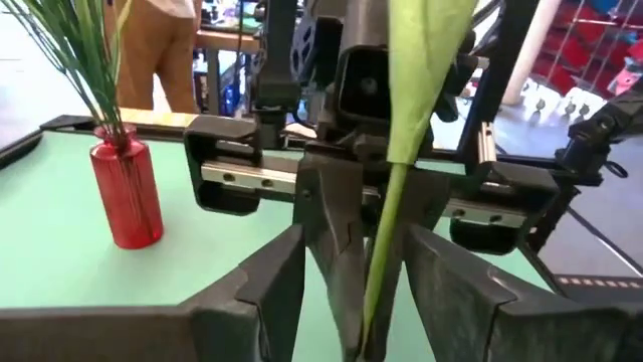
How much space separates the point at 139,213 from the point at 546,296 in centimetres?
36.9

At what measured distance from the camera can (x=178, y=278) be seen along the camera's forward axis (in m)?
0.329

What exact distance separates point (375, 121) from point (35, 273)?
362 mm

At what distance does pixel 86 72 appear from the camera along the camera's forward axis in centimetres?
26.1

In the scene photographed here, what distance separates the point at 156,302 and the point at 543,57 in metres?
4.773

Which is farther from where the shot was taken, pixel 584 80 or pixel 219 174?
pixel 584 80

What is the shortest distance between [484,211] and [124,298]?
1.039 ft

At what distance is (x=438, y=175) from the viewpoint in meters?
0.148

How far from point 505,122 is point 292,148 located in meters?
3.680

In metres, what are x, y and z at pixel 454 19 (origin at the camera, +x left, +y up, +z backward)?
(-0.034, 0.043, -0.084)

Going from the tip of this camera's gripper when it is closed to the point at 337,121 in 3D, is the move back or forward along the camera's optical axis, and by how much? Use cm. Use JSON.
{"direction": "forward", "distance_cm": 5.5}

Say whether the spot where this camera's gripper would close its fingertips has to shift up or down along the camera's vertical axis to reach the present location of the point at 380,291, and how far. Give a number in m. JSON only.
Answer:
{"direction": "down", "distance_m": 0.019}

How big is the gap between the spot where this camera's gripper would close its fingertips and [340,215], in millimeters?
27

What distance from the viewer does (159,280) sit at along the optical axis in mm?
325

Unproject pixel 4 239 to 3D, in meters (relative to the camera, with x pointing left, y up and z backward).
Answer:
(0.341, -0.059, -0.343)

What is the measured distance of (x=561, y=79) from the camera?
373.0 centimetres

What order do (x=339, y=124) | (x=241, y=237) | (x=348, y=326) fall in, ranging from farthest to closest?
1. (x=241, y=237)
2. (x=339, y=124)
3. (x=348, y=326)

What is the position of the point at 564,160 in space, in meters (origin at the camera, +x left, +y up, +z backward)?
(-0.474, 0.047, -0.639)

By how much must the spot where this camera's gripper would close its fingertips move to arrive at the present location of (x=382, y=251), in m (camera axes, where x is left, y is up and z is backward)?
(-0.009, -0.004, 0.000)

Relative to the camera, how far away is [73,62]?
0.257 metres

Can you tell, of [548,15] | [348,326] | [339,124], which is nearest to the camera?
[348,326]

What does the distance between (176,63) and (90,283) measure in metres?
1.045

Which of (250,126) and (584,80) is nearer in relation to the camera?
(250,126)

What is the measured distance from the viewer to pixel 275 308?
6.8cm

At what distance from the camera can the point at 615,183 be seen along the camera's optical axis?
8.703ft

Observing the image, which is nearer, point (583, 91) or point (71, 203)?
point (71, 203)

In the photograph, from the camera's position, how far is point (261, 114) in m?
0.535
